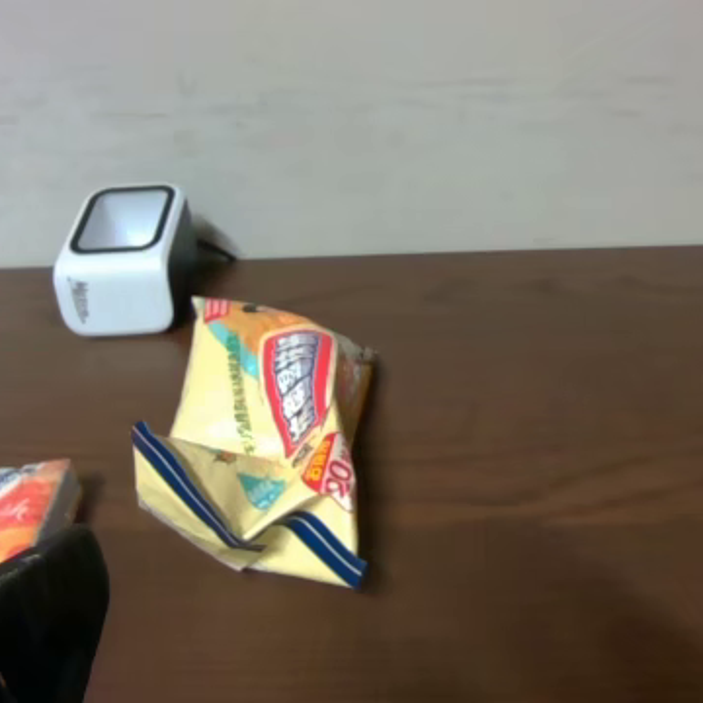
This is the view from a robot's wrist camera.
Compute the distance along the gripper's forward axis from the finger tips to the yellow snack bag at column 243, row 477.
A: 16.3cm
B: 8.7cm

A: 16.3cm

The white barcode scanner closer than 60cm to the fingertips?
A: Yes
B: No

A: Yes

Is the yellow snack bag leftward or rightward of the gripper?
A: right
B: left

B: left

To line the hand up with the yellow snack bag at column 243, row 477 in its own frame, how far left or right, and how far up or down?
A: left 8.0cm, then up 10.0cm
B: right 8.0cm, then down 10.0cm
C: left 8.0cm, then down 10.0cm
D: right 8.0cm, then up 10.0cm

C: left 8.0cm, then down 10.0cm

